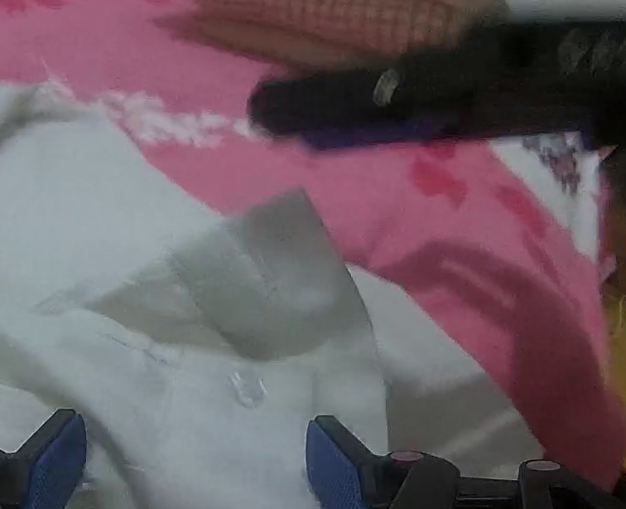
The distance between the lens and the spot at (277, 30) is 51.1 cm.
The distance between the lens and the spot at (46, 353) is 16.2 cm.
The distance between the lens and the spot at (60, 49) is 42.7 cm.
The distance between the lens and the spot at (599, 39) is 12.0 cm.
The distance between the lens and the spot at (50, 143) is 28.2 cm.
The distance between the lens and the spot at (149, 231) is 23.9 cm.
